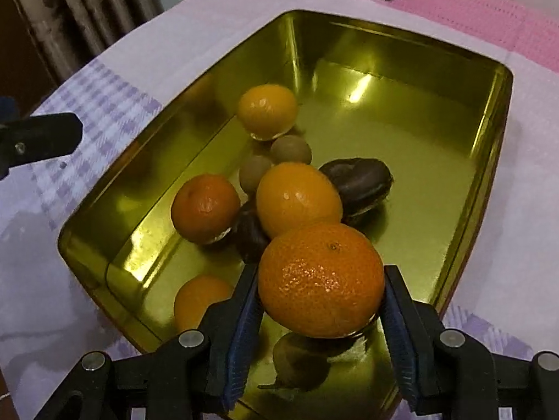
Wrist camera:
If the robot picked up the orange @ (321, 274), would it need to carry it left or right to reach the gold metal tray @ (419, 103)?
Right.
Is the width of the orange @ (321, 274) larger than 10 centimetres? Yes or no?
No.
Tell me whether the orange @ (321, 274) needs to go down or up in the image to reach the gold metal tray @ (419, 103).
Up.
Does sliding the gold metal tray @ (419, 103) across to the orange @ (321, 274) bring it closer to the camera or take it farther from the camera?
Closer.
